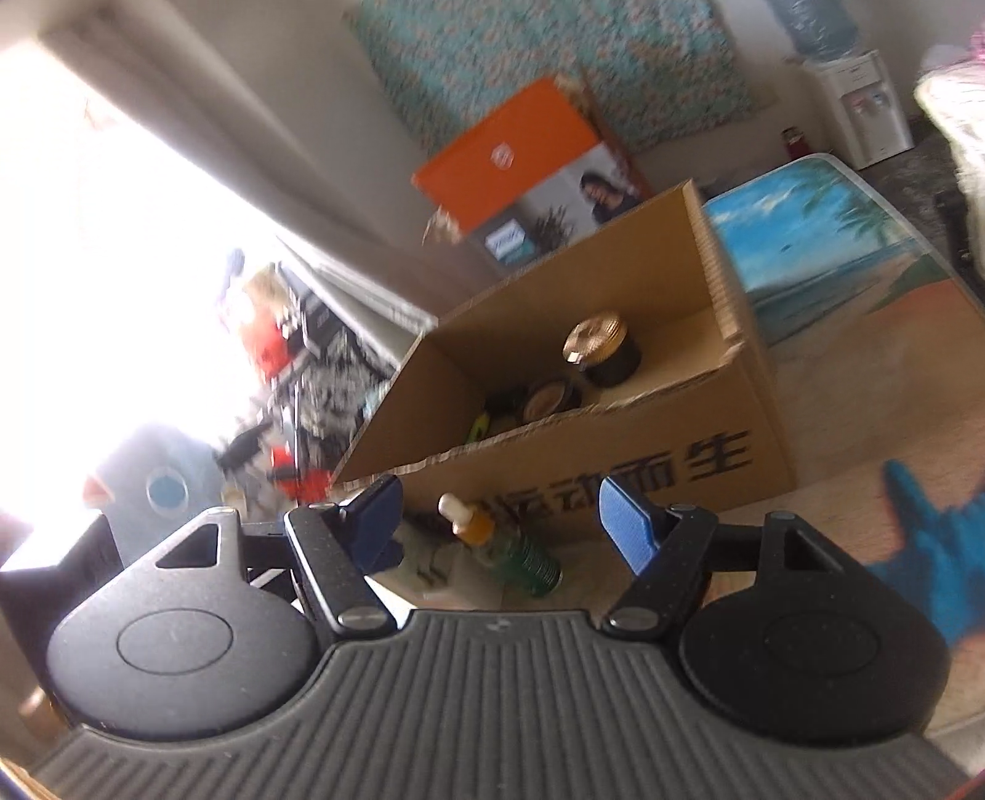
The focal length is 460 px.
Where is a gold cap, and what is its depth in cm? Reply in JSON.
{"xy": [596, 337], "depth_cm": 39.0}
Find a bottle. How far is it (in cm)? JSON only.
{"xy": [500, 548], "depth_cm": 26.1}
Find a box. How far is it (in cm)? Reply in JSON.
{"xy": [692, 429], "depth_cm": 19.6}
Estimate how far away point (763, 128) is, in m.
1.28
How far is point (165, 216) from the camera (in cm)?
180.9
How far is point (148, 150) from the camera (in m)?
1.24
